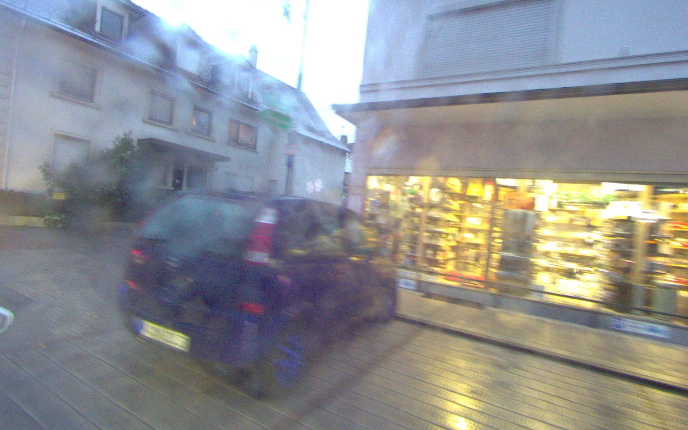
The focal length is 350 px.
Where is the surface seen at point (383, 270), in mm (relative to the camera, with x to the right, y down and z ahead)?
(496, 570, 4612)

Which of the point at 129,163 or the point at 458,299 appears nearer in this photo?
the point at 458,299

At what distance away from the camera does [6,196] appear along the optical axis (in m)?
10.2

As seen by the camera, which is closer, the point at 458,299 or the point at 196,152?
the point at 458,299

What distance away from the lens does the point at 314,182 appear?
72.5 ft

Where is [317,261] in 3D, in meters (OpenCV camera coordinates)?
(-0.25, 0.31, 3.14)

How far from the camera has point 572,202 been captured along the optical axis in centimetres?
642

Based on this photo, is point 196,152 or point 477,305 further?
point 196,152

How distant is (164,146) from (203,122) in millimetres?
3441

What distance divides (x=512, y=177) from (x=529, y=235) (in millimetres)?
1106

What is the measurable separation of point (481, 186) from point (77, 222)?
513 inches

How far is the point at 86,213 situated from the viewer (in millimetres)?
12765

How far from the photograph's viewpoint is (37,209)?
35.3ft

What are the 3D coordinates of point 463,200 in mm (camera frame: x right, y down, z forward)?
(3505, -707, 10552)

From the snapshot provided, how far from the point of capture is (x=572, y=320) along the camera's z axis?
20.3 feet

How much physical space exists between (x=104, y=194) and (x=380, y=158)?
34.5ft

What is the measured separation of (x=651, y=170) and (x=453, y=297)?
389 cm

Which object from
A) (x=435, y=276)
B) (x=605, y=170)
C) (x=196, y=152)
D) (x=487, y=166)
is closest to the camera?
(x=605, y=170)

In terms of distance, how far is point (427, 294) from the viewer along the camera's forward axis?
738 cm

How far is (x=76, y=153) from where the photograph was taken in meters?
13.4

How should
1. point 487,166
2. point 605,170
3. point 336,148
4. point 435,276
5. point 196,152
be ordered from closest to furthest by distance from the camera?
1. point 605,170
2. point 487,166
3. point 435,276
4. point 196,152
5. point 336,148

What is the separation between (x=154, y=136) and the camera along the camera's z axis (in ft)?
50.5

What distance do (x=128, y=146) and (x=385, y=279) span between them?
12111 millimetres
